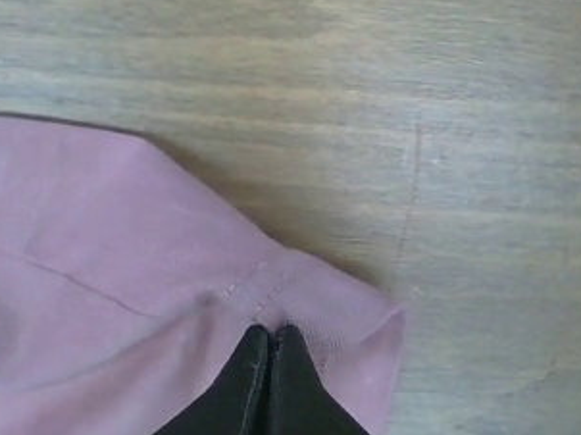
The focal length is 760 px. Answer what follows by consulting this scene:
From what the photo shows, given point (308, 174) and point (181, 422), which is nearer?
point (181, 422)

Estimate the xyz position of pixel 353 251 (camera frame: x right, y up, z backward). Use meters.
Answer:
(0.017, -0.009, -0.202)

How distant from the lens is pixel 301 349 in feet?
0.425

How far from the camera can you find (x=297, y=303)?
19.7 centimetres

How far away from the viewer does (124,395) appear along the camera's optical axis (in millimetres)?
200

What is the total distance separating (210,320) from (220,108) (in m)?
0.055

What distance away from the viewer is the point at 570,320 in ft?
0.678

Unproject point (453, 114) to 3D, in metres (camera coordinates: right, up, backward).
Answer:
(0.042, 0.027, -0.197)

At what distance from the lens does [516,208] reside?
0.661 feet

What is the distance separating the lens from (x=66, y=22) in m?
0.191

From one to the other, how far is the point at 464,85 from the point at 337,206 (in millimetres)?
46

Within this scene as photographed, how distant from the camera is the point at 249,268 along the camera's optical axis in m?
0.196

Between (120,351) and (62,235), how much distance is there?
0.111 ft

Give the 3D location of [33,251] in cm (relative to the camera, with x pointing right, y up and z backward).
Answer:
(-6.7, -0.9, -19.7)

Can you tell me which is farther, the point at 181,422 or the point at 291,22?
the point at 291,22

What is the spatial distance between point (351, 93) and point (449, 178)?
0.112ft

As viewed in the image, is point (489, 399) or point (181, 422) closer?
point (181, 422)

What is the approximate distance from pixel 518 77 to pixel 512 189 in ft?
0.096

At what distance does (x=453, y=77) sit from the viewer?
19.6 cm

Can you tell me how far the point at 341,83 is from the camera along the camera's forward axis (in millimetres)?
195

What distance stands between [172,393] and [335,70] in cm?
9.5
